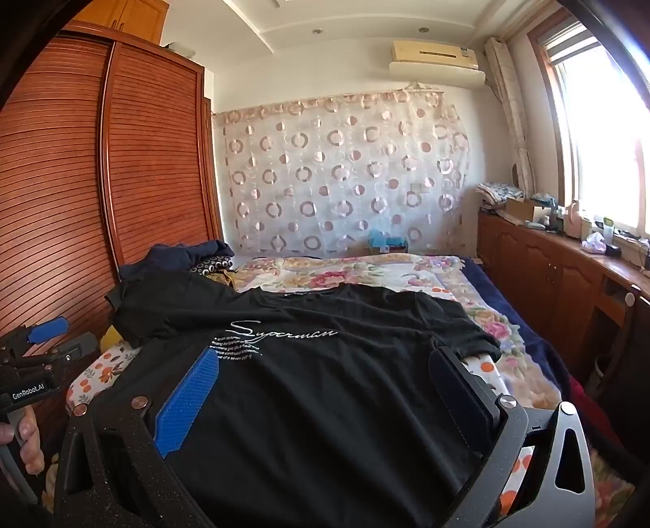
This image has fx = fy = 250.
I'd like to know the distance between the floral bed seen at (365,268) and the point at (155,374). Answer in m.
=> Roughly 1.219 m in a straight line.
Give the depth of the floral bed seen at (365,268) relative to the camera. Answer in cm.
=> 141.8 cm.
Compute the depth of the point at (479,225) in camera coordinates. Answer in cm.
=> Its depth is about 193.1 cm.
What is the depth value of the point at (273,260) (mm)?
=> 1638 mm, roughly.
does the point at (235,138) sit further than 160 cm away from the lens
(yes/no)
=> Yes
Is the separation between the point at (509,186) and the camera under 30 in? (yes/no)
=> No
